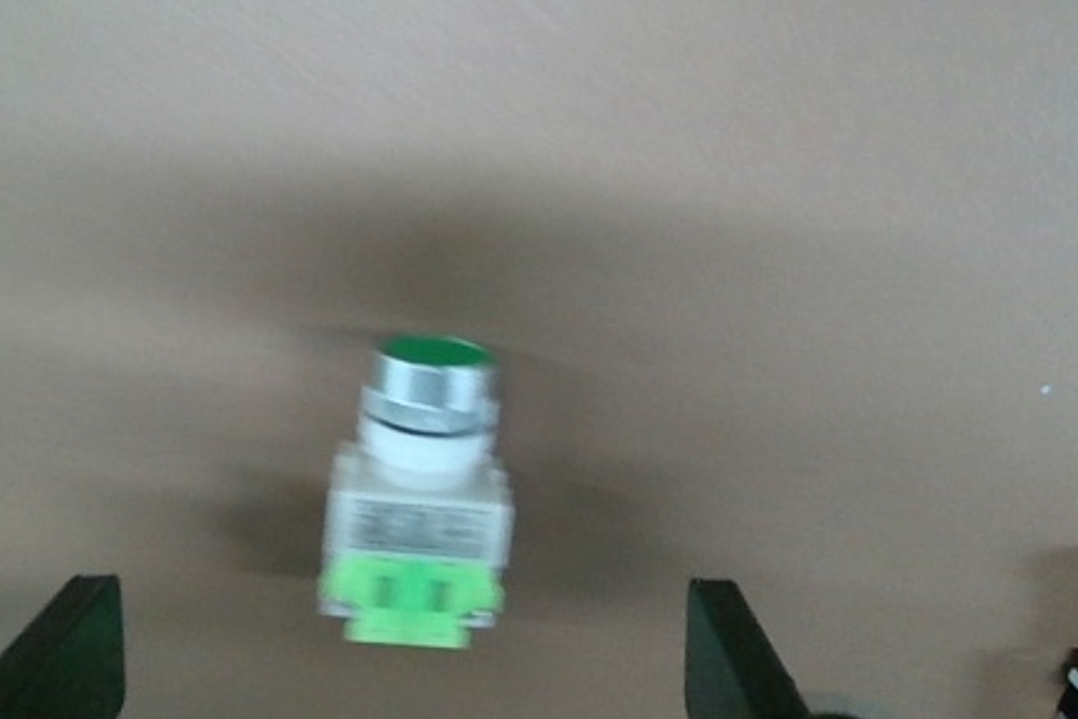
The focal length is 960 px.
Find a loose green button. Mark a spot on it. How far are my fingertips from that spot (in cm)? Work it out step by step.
Where the fingertips would meet: at (407, 600), depth ≈ 16.4 cm
Loose green button: at (419, 485), depth ≈ 21.2 cm
Ahead = object depth − fingertip depth = 21.2 − 16.4 = 4.8 cm
Right of the fingertips ≈ 0.0 cm
Down from the fingertips ≈ -0.7 cm
Total distance = √(ahead² + right² + down²) = √(4.8² + 0.0² + (-0.7)²) = 4.9 cm
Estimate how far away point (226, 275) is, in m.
0.221
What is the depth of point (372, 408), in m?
0.217
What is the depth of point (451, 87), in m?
0.217
